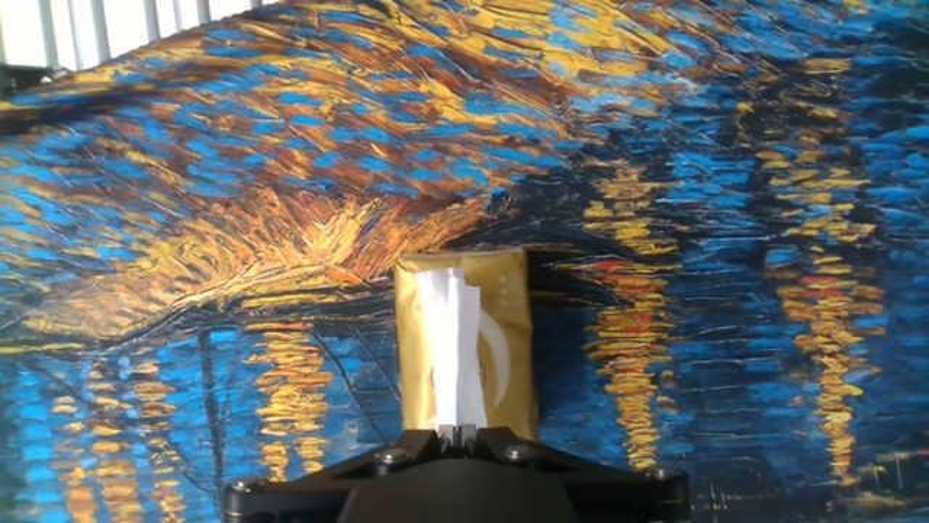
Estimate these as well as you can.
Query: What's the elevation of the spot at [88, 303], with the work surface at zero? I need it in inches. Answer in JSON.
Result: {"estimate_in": 0}
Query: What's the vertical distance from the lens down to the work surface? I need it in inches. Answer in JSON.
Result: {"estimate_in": 19}
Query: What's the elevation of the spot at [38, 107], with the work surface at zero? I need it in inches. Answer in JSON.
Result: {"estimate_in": 1}
